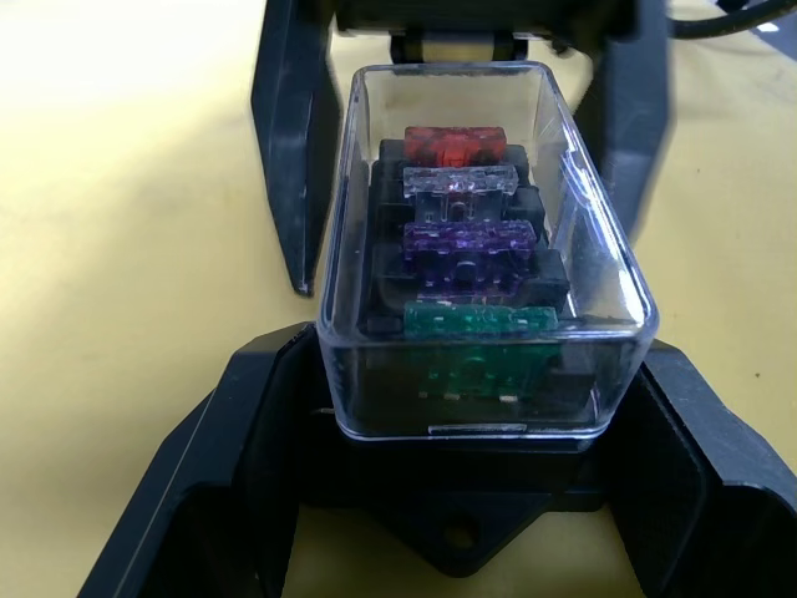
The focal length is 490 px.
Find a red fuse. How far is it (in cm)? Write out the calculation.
Location: (430, 146)
Edge pixels: (405, 147), (504, 147)
Size in pixels = 504 - 405 = 99 px
Real size ≈ 1.9 cm
Distance from the camera = focal length · real size / size in pixels = 490 · 1.9 / 99 = 9.4 cm
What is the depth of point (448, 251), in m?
0.071
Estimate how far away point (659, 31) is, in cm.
9.4
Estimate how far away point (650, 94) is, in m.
0.091
